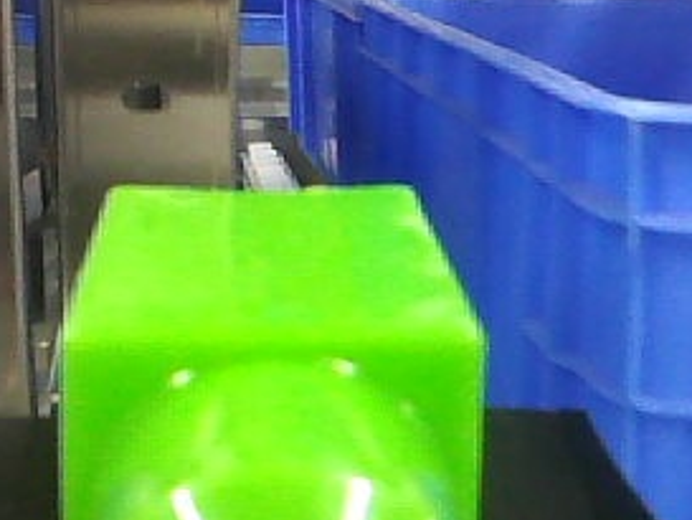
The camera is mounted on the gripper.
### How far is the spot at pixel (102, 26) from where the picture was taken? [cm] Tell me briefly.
The spot at pixel (102, 26) sits 31.7 cm from the camera.

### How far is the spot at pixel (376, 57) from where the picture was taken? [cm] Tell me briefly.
The spot at pixel (376, 57) sits 44.7 cm from the camera.

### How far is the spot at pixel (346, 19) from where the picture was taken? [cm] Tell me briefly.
The spot at pixel (346, 19) sits 54.1 cm from the camera.

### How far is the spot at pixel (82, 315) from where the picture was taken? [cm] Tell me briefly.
The spot at pixel (82, 315) sits 9.5 cm from the camera.

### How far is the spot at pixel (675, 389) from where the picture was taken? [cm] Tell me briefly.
The spot at pixel (675, 389) sits 30.8 cm from the camera.

